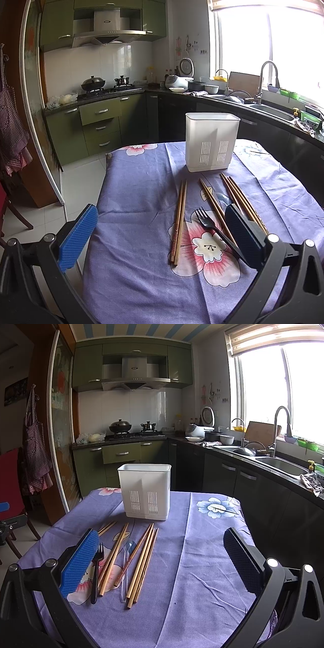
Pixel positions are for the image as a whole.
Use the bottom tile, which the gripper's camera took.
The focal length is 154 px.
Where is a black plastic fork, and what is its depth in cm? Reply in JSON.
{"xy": [97, 570], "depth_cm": 28.1}
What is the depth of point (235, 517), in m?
0.444
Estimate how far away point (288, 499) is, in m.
0.539
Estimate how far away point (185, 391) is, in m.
2.150
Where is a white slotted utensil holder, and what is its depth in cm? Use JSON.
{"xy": [145, 490], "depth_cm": 42.3}
